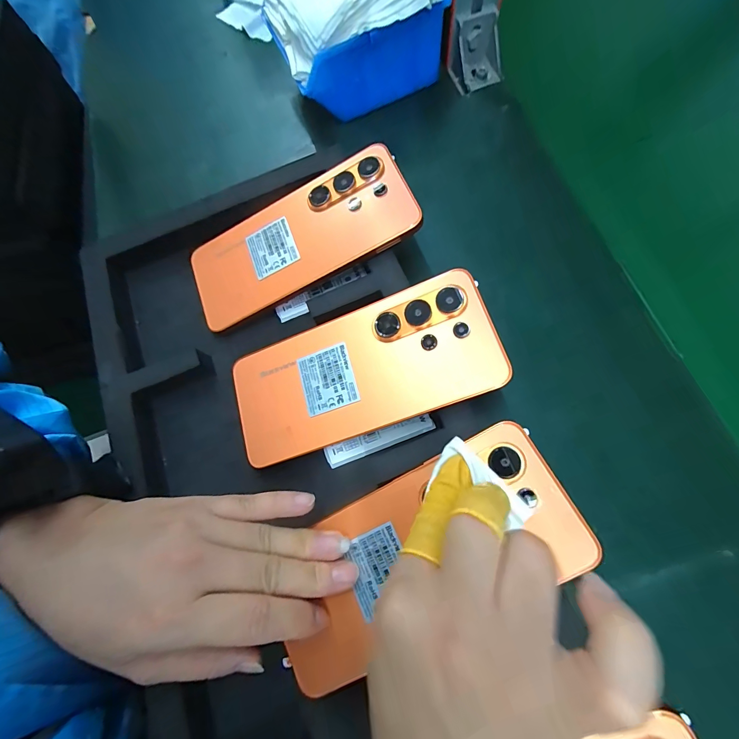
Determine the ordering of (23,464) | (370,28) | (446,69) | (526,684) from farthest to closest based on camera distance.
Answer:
(446,69) > (370,28) > (23,464) > (526,684)

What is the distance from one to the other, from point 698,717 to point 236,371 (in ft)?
1.024

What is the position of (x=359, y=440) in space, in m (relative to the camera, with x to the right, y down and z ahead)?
(-0.007, 0.046, 0.237)

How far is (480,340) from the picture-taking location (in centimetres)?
21.1

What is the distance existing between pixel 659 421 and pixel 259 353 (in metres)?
0.264

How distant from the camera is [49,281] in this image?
372mm

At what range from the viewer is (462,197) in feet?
1.002

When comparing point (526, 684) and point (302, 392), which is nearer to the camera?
point (526, 684)

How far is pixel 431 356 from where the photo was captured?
0.711 feet

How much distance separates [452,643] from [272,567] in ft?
0.334

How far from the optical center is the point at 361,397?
0.734 ft

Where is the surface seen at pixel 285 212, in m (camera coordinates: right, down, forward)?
(-0.062, -0.116, 0.270)

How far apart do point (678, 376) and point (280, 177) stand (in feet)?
1.041

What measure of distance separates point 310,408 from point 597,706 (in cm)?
17.8

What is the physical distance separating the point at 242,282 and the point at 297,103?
0.697ft

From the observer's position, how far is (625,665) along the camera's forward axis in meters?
0.100

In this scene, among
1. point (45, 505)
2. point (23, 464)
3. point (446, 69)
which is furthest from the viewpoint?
point (446, 69)

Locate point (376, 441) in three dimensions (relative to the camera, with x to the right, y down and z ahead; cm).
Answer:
(0.4, 4.6, 23.6)

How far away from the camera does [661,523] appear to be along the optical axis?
0.213 m

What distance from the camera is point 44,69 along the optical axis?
373 mm

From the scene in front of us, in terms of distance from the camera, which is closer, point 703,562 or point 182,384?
point 703,562

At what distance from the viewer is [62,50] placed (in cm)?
72.1

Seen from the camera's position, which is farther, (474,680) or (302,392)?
(302,392)
